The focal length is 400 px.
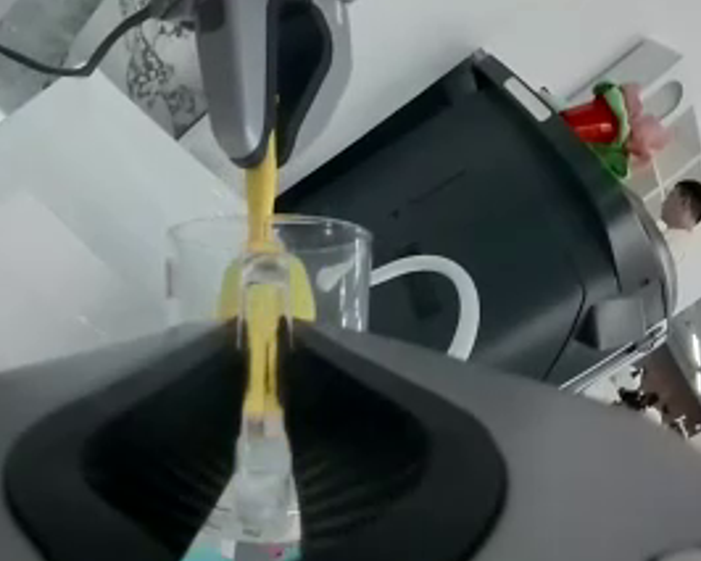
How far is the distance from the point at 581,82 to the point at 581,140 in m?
1.436

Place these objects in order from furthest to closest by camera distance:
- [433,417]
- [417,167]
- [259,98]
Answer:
1. [417,167]
2. [259,98]
3. [433,417]

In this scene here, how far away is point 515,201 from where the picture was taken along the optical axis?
1.986 ft

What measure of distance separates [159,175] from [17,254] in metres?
0.278

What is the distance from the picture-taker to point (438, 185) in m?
0.707

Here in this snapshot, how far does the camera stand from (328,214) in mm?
869

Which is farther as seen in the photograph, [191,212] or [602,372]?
[602,372]

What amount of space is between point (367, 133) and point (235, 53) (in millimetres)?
748

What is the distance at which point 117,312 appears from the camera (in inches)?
20.66

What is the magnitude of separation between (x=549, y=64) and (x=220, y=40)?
1726 millimetres

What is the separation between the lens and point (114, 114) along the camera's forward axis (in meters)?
0.534

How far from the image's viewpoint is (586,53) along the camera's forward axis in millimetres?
1423

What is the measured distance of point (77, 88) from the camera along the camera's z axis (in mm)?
479

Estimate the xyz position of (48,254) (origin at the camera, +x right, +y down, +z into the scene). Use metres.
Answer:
(-0.385, -0.007, 0.439)

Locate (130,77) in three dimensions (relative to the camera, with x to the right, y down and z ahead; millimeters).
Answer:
(-655, -569, 953)

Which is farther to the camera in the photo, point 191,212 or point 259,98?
point 191,212

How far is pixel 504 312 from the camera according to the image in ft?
1.949
